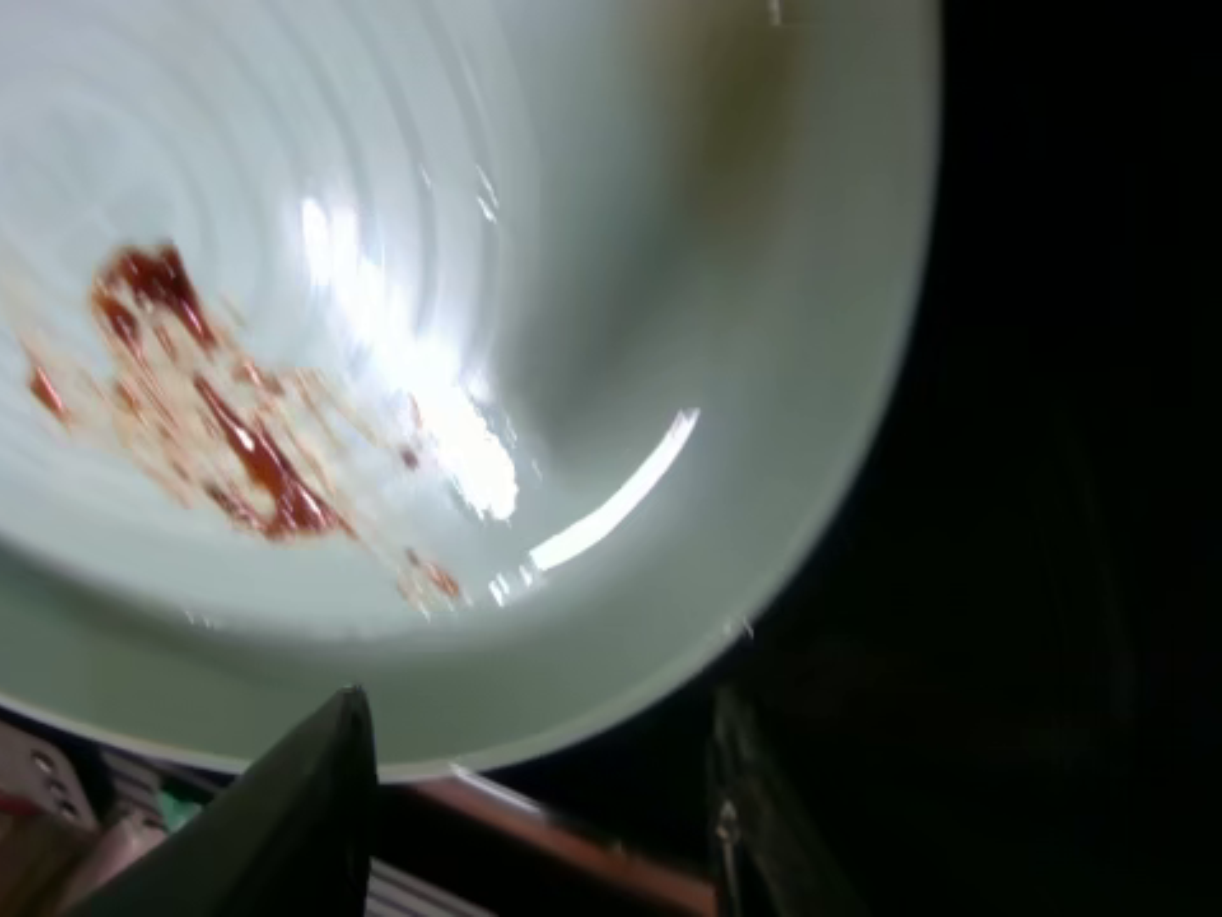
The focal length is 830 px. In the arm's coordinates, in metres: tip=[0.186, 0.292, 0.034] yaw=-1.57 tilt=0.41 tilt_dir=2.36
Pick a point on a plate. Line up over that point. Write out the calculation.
Plate: pixel (553, 215)
Spot straight below the gripper: (593, 573)
Error right in the picture: about -0.008 m
Error up in the picture: about 0.049 m
Picture right, in the arm's axes = (cos(yaw), sin(yaw)) = (cos(-1.57), sin(-1.57)) = (0.001, -1.000)
Picture up, in the arm's axes = (-sin(yaw), cos(yaw)) = (1.000, 0.001)
Move = error right * picture right + error up * picture up = -0.008 * (0.001, -1.000) + 0.049 * (1.000, 0.001) = (0.049, 0.008) m
Goal = tip + move = (0.186, 0.292) + (0.049, 0.008) = (0.235, 0.300) m
Length of the move = sqrt(0.049^2 + 0.008^2) = 0.050 m
Already lined up (within 0.02 m)? 0.050 >= 0.02, so no
